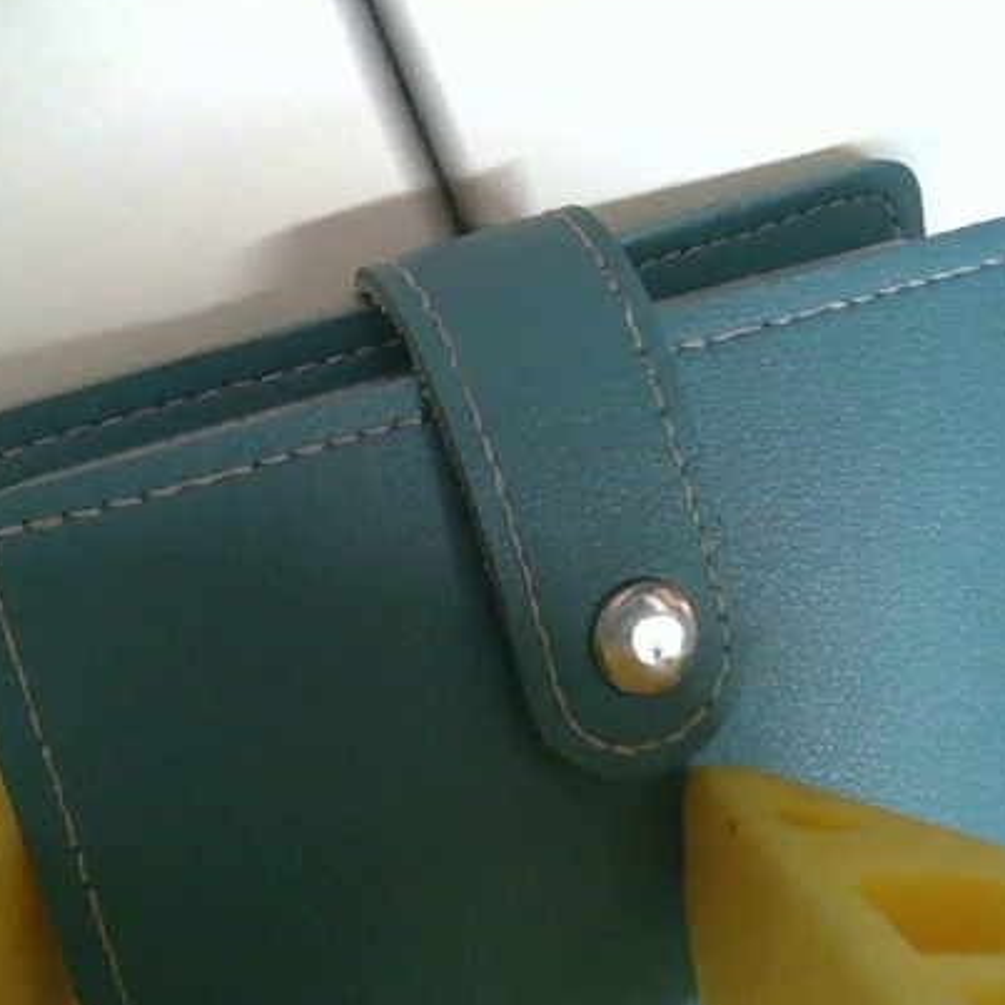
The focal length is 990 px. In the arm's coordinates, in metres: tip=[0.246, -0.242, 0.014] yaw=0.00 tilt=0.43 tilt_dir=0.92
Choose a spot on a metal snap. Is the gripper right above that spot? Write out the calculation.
Metal snap: at (649, 637)
Going straight down, the gripper lands at: (391, 811)
Offset right in the picture ≈ 0.016 m
Offset up in the picture ≈ 0.022 m
Picture right, in the arm's axes = (cos(yaw), sin(yaw)) = (cos(0.00), sin(0.00)) = (1.000, 0.000)
Picture up, in the arm's axes = (-sin(yaw), cos(yaw)) = (0.000, 1.000)
Move = offset right · picture right + offset up · picture up = 0.016 · (1.000, 0.000) + 0.022 · (0.000, 1.000) = (0.016, 0.022) m
New position = tip + move = (0.246, -0.242) + (0.016, 0.022) = (0.262, -0.220) m
Distance to move = √(0.016² + 0.022²) = 0.027 m
Lined up (within 0.02 m)? 0.027 ≥ 0.02, so no
